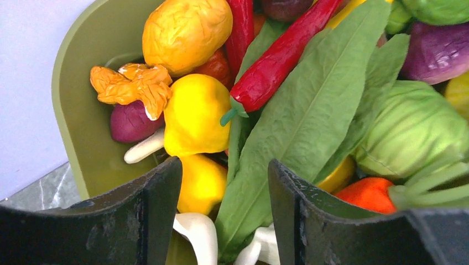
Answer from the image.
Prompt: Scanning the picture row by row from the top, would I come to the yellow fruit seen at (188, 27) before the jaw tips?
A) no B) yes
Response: B)

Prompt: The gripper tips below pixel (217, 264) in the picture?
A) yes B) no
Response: B)

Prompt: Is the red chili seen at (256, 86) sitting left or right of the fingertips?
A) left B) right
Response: B)

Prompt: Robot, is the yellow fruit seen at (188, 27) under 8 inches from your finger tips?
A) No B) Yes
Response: B)

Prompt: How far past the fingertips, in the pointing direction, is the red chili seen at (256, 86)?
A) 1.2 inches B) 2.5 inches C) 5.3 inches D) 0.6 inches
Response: B)

